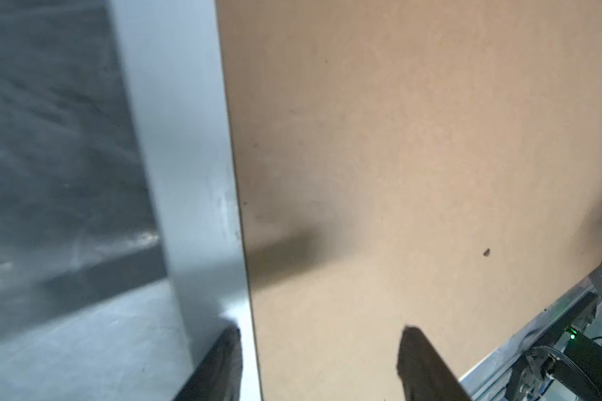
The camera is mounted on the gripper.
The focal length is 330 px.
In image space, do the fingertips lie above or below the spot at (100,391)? Above.
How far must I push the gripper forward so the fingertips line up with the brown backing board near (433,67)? 0.053 m.
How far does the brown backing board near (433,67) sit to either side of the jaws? Right 0.039 m.
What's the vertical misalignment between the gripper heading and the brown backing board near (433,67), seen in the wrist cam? Up 0.064 m.
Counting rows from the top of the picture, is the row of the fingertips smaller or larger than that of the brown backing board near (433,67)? Larger.
